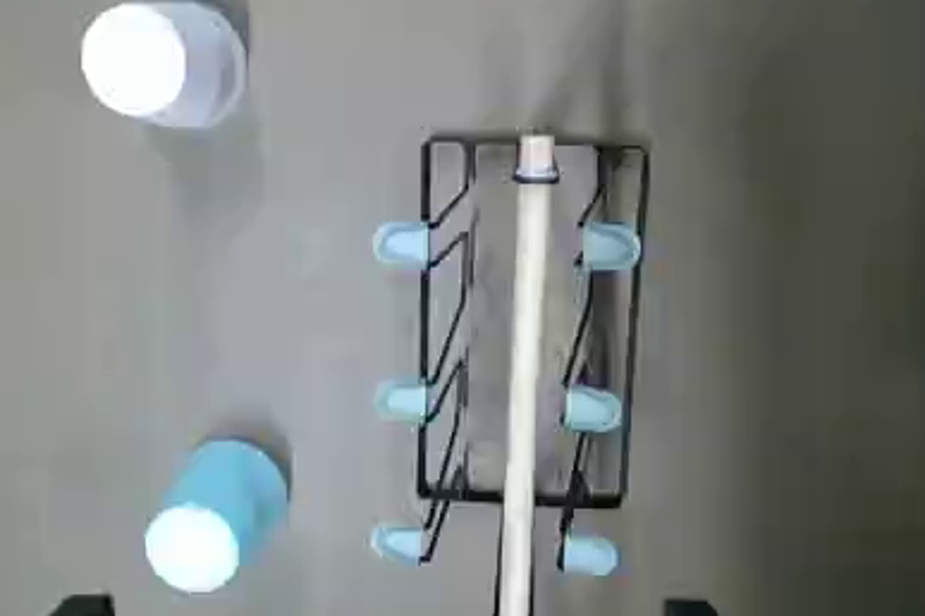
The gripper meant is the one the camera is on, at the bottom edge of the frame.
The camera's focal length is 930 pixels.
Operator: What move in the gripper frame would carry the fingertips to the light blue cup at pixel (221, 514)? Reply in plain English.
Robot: In the end effector's own frame, reaching the light blue cup at pixel (221, 514) takes a move of 0.125 m left, 0.112 m down and 0.360 m forward.
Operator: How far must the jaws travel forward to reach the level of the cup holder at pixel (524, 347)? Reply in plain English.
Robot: Only counting the approach direction, the cup holder at pixel (524, 347) is forward of the fingertip plane by 0.246 m.
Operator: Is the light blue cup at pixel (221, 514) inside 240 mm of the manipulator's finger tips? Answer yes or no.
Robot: No
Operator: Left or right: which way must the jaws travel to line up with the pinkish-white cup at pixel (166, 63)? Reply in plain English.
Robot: From the hand's current position, the pinkish-white cup at pixel (166, 63) is to the left.
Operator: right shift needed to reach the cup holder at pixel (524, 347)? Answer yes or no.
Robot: Yes
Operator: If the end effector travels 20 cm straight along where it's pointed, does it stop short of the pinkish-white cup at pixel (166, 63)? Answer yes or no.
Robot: Yes
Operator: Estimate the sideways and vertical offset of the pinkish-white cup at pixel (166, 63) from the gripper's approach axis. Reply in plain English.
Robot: To center the pinkish-white cup at pixel (166, 63) on the tool axis, the gripper moves 0.143 m left and 0.138 m up.
